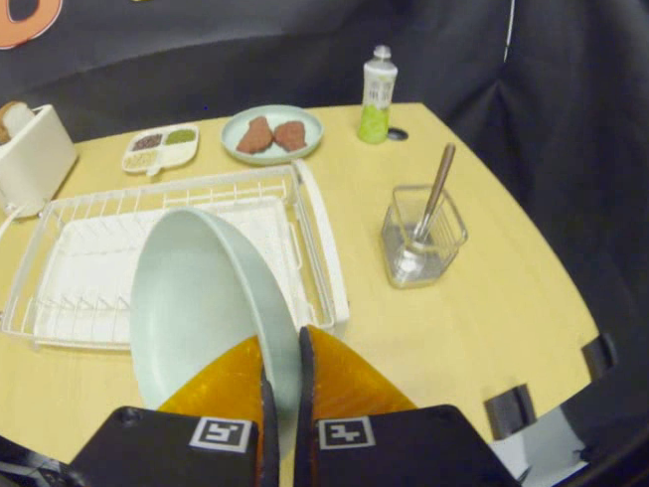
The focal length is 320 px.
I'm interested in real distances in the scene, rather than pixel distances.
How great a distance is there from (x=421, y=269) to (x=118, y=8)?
877 millimetres

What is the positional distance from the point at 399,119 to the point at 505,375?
664mm

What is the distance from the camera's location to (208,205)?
0.469 meters

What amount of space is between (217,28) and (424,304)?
0.775m

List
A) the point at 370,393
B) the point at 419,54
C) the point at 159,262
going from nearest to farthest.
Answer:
the point at 370,393, the point at 159,262, the point at 419,54

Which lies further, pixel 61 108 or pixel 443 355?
pixel 61 108

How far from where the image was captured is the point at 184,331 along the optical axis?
21.8 centimetres

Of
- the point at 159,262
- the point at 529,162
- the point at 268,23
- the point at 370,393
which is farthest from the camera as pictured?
the point at 529,162

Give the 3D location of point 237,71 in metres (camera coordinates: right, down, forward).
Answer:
(-0.209, -0.487, 0.662)

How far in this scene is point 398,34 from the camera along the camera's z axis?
65.6 centimetres

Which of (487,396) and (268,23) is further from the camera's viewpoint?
(268,23)

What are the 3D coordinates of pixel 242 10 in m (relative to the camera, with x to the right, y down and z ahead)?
(-0.176, -0.612, 0.527)

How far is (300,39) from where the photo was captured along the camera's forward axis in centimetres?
62.7

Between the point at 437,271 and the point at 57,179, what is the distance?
0.718m

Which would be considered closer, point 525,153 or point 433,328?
point 433,328

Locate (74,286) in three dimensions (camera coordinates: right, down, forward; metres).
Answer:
(-0.347, 0.084, 0.346)

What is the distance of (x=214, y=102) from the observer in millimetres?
720

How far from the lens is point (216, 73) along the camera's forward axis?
2.137 ft

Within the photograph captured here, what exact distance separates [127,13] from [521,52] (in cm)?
111.0

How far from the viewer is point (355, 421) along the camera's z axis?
0.233 ft

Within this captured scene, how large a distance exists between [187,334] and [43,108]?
2.178 ft

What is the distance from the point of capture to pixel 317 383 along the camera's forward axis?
0.099 m

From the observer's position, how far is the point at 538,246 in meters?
0.453
